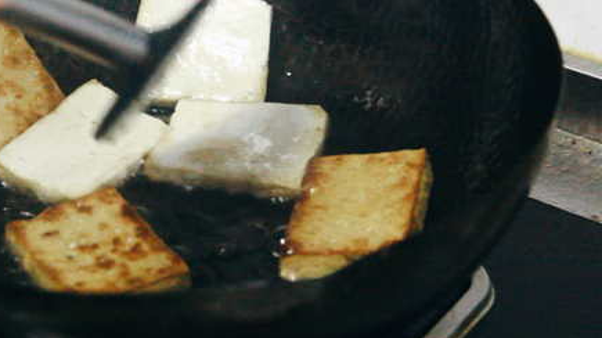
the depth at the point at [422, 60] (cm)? 48.4 centimetres
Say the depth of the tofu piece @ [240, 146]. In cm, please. 46.6 centimetres
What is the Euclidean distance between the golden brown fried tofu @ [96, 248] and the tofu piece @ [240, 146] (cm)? 9.0 centimetres
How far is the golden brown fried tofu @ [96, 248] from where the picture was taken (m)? 0.413 metres
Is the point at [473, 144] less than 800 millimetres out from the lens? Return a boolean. true
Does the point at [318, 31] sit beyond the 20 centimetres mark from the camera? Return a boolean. true
